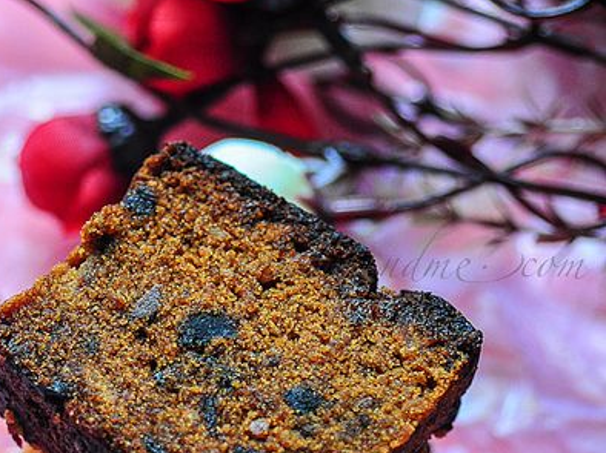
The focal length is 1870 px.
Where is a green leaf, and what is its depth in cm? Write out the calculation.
Pixel: (126, 56)
Opposite edges: (74, 16), (188, 79)
Size in pixels = sqrt((188 - 74)^2 + (79 - 16)^2) = 130 px
Physical size: about 2.9 cm
Distance = focal length * physical size / size in pixels = 1870 * 2.9 / 130 = 41.7 cm
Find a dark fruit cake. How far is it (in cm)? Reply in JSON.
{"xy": [226, 375], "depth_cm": 35.6}
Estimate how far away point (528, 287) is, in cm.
45.7
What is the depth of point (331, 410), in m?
0.353
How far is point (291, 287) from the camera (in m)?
0.368
